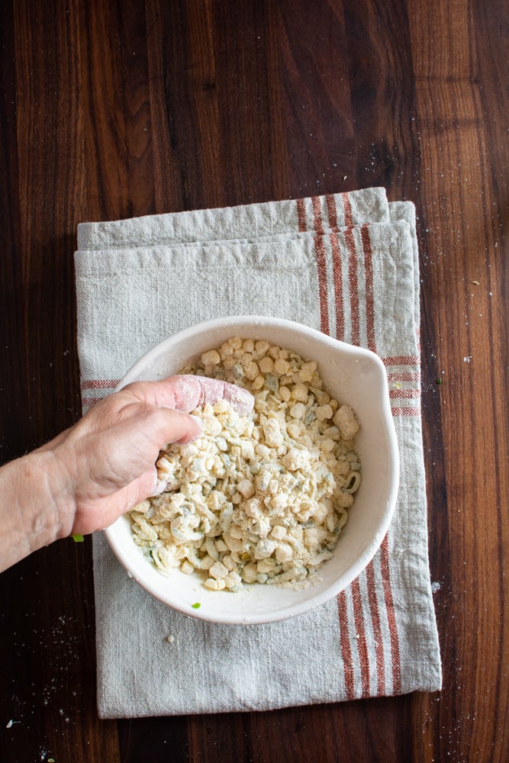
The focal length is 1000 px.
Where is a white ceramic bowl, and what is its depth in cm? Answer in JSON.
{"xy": [370, 446], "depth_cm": 75.0}
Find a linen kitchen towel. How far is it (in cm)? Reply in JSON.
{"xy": [334, 299], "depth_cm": 83.1}
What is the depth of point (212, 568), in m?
0.746
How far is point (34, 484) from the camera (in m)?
0.626
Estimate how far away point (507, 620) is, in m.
0.851
